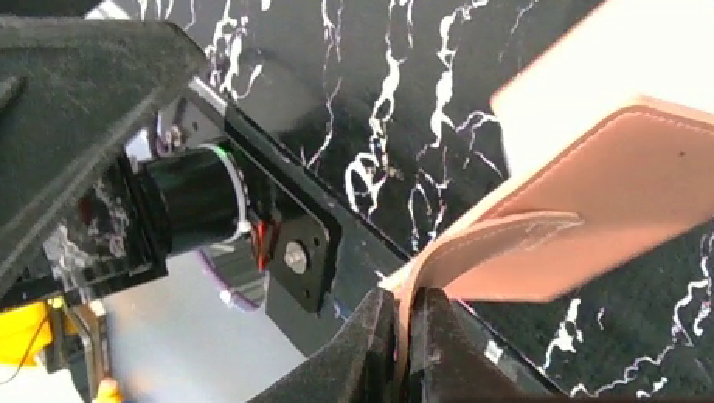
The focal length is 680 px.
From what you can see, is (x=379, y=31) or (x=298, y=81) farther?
(x=298, y=81)

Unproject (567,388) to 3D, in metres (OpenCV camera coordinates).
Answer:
(0.090, 0.080, 0.276)

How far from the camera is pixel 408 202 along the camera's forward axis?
327 millimetres

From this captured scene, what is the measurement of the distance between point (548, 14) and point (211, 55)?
0.849 feet

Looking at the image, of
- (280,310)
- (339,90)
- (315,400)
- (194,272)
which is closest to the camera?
(315,400)

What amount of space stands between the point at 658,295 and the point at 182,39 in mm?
180

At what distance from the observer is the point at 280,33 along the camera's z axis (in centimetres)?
37.7

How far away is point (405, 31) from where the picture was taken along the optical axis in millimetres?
300

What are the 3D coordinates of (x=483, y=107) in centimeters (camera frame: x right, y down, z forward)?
(5.3, -3.9, 27.6)

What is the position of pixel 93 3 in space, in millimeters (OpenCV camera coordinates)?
(-84, -64, 231)

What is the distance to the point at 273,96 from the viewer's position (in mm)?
399

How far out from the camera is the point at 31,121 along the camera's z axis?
0.14m

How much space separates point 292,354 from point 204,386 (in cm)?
18.4

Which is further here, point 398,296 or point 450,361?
point 398,296

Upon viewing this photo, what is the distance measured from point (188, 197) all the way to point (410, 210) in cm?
14.6

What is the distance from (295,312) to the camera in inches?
17.52

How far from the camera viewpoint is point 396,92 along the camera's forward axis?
0.32m

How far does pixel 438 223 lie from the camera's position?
0.32 m

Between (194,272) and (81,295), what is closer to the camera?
(81,295)

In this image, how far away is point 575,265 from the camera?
0.603 ft

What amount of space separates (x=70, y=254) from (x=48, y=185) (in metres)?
0.22

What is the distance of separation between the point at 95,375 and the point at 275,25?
0.61 metres

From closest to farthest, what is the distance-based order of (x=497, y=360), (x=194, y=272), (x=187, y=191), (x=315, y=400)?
1. (x=315, y=400)
2. (x=497, y=360)
3. (x=187, y=191)
4. (x=194, y=272)
